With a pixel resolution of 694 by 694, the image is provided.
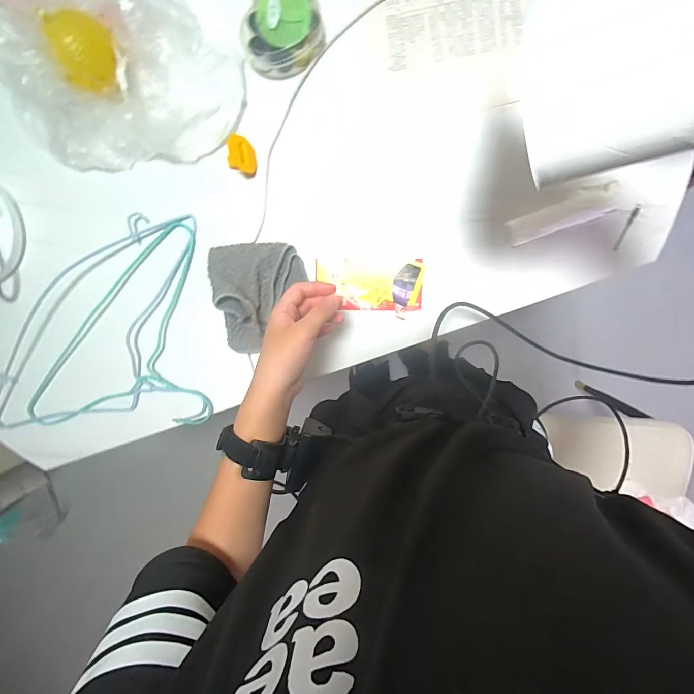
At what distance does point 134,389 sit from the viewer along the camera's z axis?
51.4cm

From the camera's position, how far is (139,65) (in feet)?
1.497

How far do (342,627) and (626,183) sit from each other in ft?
1.769

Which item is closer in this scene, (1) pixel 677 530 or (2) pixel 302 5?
(1) pixel 677 530

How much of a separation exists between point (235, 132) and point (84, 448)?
0.543 m

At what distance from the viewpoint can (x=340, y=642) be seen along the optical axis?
14.2 cm

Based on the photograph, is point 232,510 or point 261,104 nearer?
point 232,510

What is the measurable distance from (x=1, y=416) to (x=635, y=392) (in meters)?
1.594

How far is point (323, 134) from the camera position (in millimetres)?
456

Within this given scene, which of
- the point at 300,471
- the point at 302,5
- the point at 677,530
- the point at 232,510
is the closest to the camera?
the point at 677,530

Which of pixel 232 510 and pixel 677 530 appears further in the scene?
pixel 232 510

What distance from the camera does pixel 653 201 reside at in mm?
434

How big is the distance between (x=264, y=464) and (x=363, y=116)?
1.386 ft

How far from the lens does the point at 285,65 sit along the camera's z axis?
44.7cm

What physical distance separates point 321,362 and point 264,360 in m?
0.156

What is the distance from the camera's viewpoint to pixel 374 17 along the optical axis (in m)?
0.445

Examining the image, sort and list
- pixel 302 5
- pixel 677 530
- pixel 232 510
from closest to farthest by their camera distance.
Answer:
pixel 677 530 → pixel 232 510 → pixel 302 5

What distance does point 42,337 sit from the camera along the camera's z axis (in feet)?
1.791

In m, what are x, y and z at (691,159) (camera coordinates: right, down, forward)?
(0.405, -0.220, 0.425)

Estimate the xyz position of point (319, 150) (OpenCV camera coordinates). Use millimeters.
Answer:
(-34, -249, 459)

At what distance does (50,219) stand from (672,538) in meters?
0.786

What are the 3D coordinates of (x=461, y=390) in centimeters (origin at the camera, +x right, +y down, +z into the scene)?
(13.8, 5.2, 43.6)

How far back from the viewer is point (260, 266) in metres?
0.468
